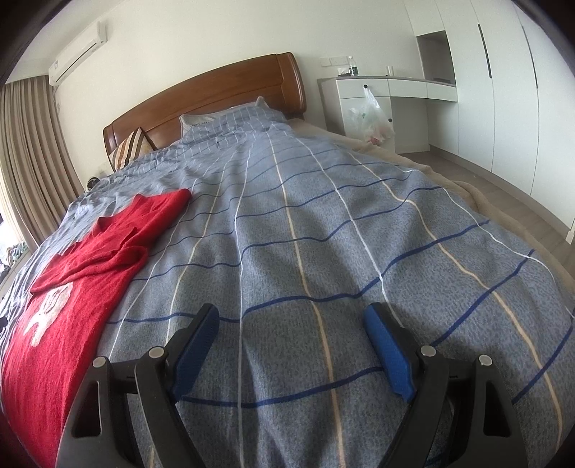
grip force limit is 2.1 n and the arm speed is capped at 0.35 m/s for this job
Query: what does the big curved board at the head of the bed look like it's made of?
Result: brown wood
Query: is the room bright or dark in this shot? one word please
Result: bright
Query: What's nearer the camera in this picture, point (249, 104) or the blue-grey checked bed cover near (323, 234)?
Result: the blue-grey checked bed cover near (323, 234)
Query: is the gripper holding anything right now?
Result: no, its fingers are open and there's nothing between them but the bed cover behind.
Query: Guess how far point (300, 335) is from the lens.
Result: about 3.7in
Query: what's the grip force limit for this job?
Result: the grip force limit is 2.1 n.
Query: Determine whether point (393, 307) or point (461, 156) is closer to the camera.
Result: point (393, 307)
